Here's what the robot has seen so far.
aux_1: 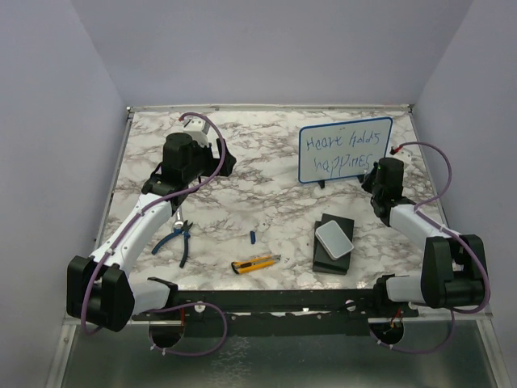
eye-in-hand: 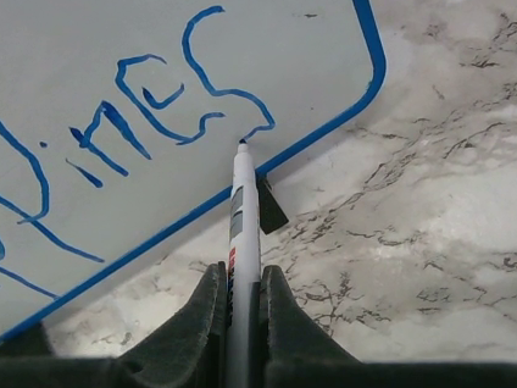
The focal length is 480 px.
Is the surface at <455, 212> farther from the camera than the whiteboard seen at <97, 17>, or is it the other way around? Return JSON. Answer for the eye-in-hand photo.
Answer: {"result": "surface at <455, 212>"}
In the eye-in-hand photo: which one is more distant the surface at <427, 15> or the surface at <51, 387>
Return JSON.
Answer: {"result": "surface at <427, 15>"}
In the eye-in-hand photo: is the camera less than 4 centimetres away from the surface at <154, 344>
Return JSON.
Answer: {"result": false}
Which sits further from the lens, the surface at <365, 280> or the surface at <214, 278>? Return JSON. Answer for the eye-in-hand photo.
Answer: {"result": "surface at <365, 280>"}
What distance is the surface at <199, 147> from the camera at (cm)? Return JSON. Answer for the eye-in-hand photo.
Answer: {"result_cm": 20.7}
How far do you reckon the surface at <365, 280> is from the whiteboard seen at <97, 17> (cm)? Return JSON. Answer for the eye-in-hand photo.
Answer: {"result_cm": 15.2}
